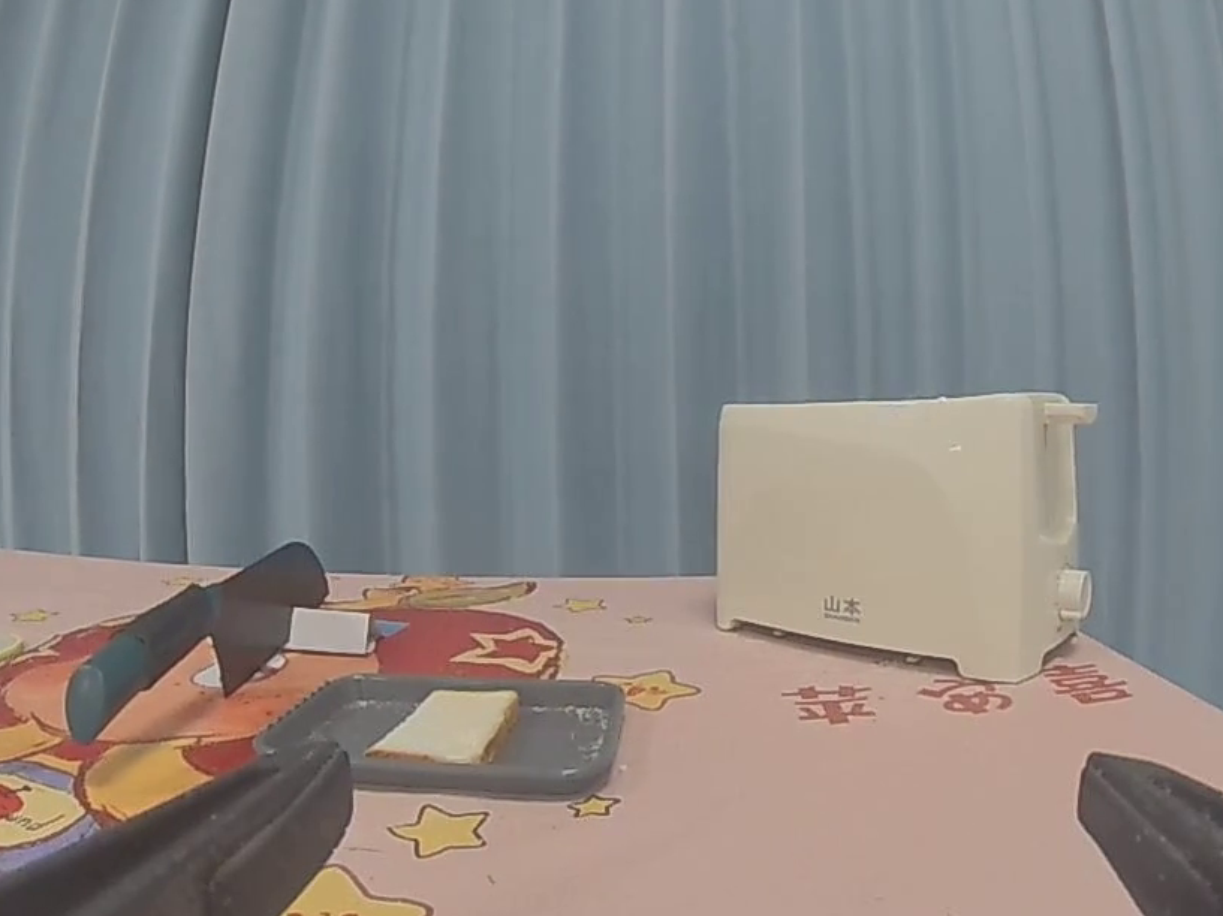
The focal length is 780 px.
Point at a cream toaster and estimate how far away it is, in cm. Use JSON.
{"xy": [916, 527], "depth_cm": 43.7}
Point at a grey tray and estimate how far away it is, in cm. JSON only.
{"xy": [566, 735], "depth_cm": 34.5}
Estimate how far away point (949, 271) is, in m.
1.249
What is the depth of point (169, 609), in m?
0.318
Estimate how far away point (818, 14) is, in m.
1.258
